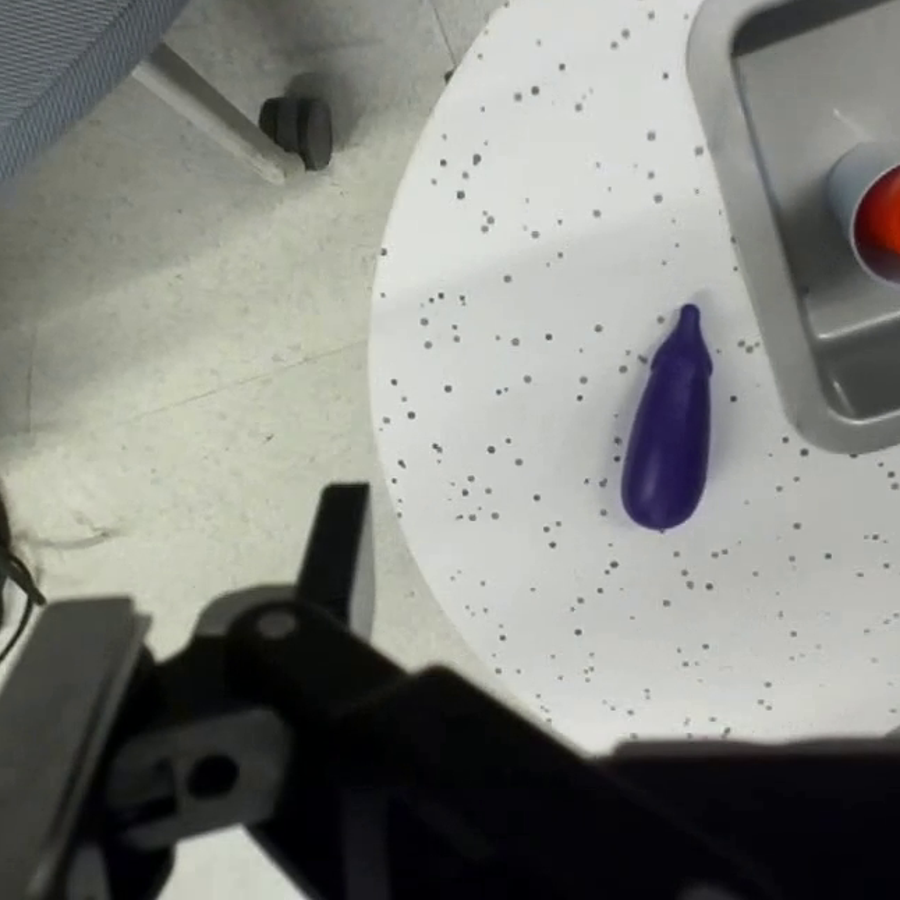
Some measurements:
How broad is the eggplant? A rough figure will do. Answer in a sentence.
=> It's about 28 mm across.
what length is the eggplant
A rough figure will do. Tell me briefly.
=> Around 80 mm, longest side.
